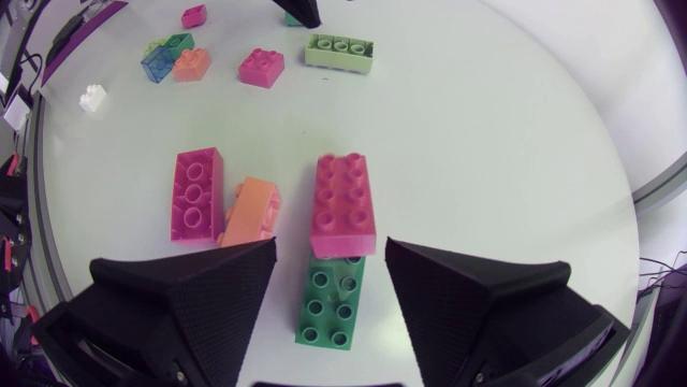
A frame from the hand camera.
Prompt: Is the spot at pixel x=468, y=183 more in the foreground than the red eight-stud brick at pixel x=344, y=204?
1) Yes 2) No
Response: 2)

Prompt: Find the distance between the red eight-stud brick at pixel x=344, y=204 and the spot at pixel x=382, y=277.
1) 6.1 centimeters 2) 3.0 centimeters
Response: 1)

Prompt: If you measured from the camera, would the spot at pixel x=432, y=340 or the long red brick at pixel x=198, y=194 be closer?
1) the spot at pixel x=432, y=340 2) the long red brick at pixel x=198, y=194
Response: 1)

Prompt: Compared with the spot at pixel x=301, y=341, is the spot at pixel x=291, y=124 closer to the camera?
1) No 2) Yes
Response: 1)

Prompt: Is it the case that the spot at pixel x=382, y=277 lies farther from the camera than the dark green brick at pixel x=330, y=301?
1) No 2) Yes
Response: 2)

